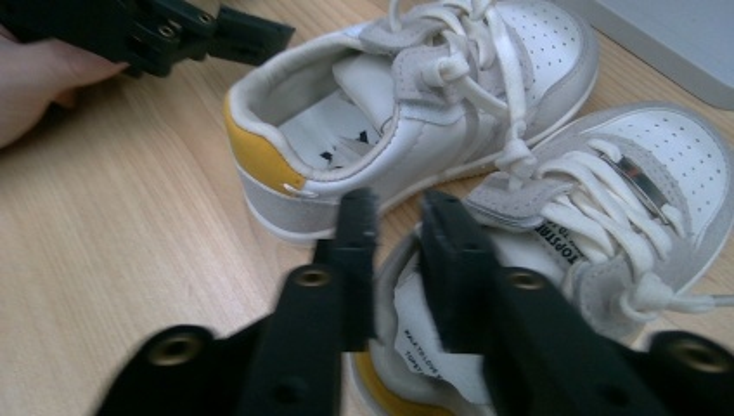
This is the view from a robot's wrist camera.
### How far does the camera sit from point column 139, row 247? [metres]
Approx. 0.176 m

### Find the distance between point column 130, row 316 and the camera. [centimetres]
Approx. 16.5 cm

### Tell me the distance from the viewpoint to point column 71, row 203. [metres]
Approx. 0.188 m

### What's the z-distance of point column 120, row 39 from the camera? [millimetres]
Approx. 152 mm

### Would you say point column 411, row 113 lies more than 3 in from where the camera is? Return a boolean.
True

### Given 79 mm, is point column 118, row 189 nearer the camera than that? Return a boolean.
False

